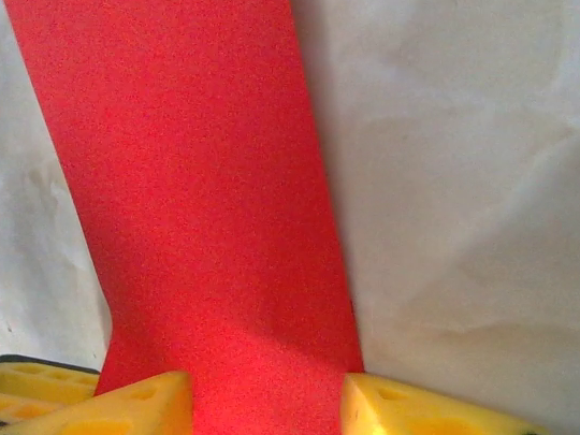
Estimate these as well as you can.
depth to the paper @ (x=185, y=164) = 4.1 inches
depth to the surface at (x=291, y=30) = 3.2 inches
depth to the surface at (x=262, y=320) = 4.0 inches
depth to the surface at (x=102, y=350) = 6.3 inches
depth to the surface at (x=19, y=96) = 6.0 inches
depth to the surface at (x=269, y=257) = 3.8 inches
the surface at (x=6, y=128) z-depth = 6.5 inches
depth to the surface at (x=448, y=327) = 3.0 inches
